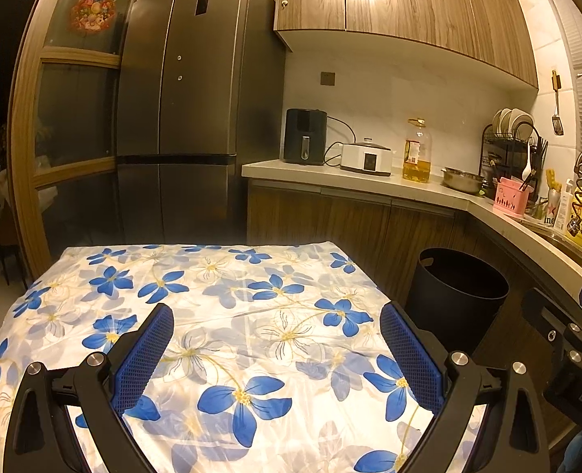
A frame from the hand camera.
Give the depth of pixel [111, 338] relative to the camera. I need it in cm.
roughly 26.1 cm
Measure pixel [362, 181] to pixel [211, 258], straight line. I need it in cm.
roughly 66.6 cm
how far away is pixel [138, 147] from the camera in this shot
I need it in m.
roughly 0.992 m
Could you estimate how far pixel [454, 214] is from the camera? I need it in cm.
roughly 89.4 cm
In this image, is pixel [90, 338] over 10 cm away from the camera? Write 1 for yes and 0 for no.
1
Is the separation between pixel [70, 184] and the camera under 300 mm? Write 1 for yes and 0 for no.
0
